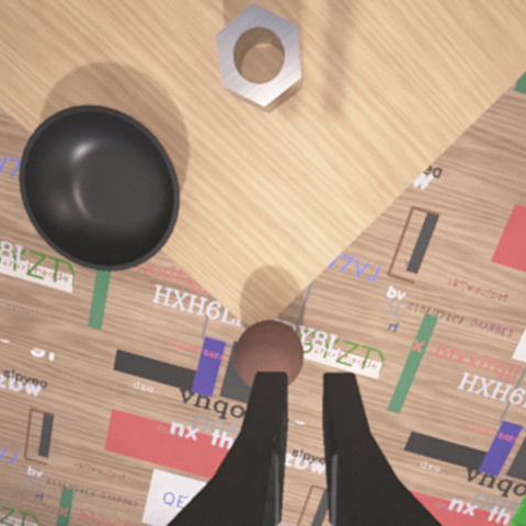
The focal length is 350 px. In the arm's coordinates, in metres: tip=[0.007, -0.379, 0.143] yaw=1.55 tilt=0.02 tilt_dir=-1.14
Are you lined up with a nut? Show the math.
Nut: pixel (250, 36)
Spot straight below the gripper: (308, 297)
Gap right in the picture ≈ -0.029 m
Gap up in the picture ≈ 0.137 m
Picture right, in the arm's axes = (cos(yaw), sin(yaw)) = (cos(1.55), sin(1.55)) = (0.021, 1.000)
Picture up, in the arm's axes = (-sin(yaw), cos(yaw)) = (-1.000, 0.021)
Move = gap right × picture right + gap up × picture up = -0.029 × (0.021, 1.000) + 0.137 × (-1.000, 0.021) = (-0.138, -0.026) m
Target = tip + move = (0.007, -0.379) + (-0.138, -0.026) = (-0.131, -0.405) m
Distance to move = √((-0.138)² + (-0.026)²) = 0.140 m
Lined up (within 0.02 m)? 0.140 ≥ 0.02, so no
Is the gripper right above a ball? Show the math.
Ball: pixel (269, 351)
Spot straight below the gripper: (308, 297)
Gap right in the picture ≈ -0.021 m
Gap up in the picture ≈ -0.017 m
Picture right, in the arm's axes = (cos(yaw), sin(yaw)) = (cos(1.55), sin(1.55)) = (0.021, 1.000)
Picture up, in the arm's axes = (-sin(yaw), cos(yaw)) = (-1.000, 0.021)
Move = gap right × picture right + gap up × picture up = -0.021 × (0.021, 1.000) + (-0.017) × (-1.000, 0.021) = (0.017, -0.021) m
Target = tip + move = (0.007, -0.379) + (0.017, -0.021) = (0.024, -0.400) m
Distance to move = √(0.017² + (-0.021)²) = 0.027 m
Lined up (within 0.02 m)? 0.027 ≥ 0.02, so no
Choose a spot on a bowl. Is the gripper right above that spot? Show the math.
Bowl: pixel (99, 187)
Spot straight below the gripper: (308, 297)
Gap right in the picture ≈ -0.119 m
Gap up in the picture ≈ 0.066 m
Picture right, in the arm's axes = (cos(yaw), sin(yaw)) = (cos(1.55), sin(1.55)) = (0.021, 1.000)
Picture up, in the arm's axes = (-sin(yaw), cos(yaw)) = (-1.000, 0.021)
Move = gap right × picture right + gap up × picture up = -0.119 × (0.021, 1.000) + 0.066 × (-1.000, 0.021) = (-0.068, -0.118) m
Target = tip + move = (0.007, -0.379) + (-0.068, -0.118) = (-0.061, -0.497) m
Distance to move = √((-0.068)² + (-0.118)²) = 0.136 m
Lined up (within 0.02 m)? 0.136 ≥ 0.02, so no
